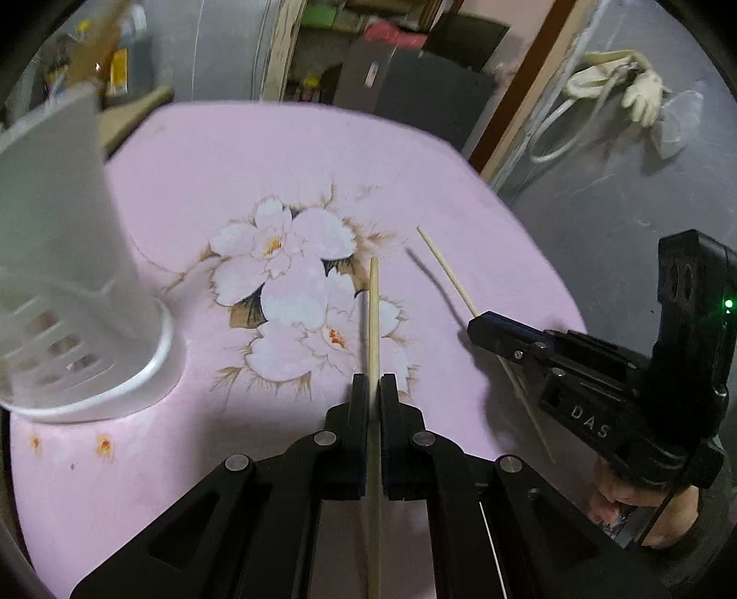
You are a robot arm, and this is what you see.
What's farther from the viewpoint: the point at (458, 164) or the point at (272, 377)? the point at (458, 164)
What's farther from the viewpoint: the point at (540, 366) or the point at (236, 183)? the point at (236, 183)
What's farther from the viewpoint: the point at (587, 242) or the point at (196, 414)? the point at (587, 242)
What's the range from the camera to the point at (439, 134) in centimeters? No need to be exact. 101 centimeters
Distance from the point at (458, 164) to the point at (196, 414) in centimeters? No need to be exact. 42 centimeters
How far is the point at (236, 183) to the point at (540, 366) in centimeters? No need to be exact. 26 centimeters
